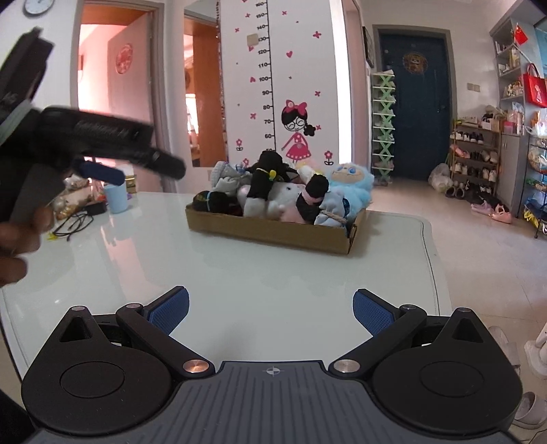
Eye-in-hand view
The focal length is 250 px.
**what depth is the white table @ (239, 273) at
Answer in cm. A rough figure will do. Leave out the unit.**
34

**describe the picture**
a shallow cardboard box piled with plush toys sits at the far side of a shiny white table, with black gripper parts in the foreground and a room with shelves and a dark door behind.

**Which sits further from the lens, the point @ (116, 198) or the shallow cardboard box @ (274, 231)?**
point @ (116, 198)

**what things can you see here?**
there's a white table, a shallow cardboard box full of plush toys, a black robot arm at the left, shelves, a dark door and a wall with a cartoon girl on it.

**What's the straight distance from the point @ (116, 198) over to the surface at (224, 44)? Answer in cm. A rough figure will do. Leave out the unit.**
146

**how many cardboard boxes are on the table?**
there's one cardboard box on the table.

